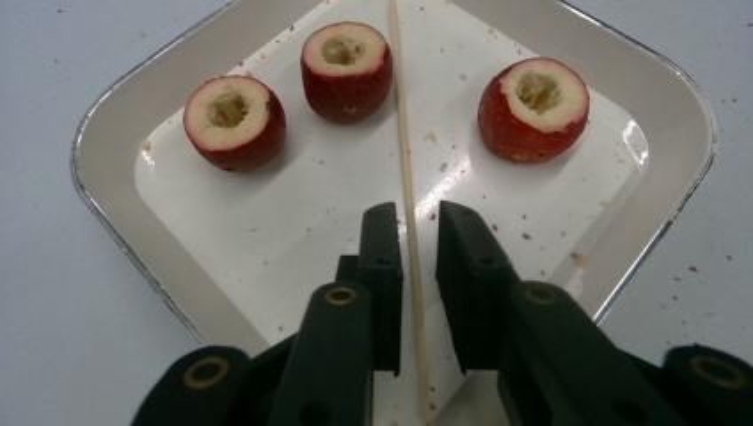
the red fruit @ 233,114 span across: 2.9 centimeters
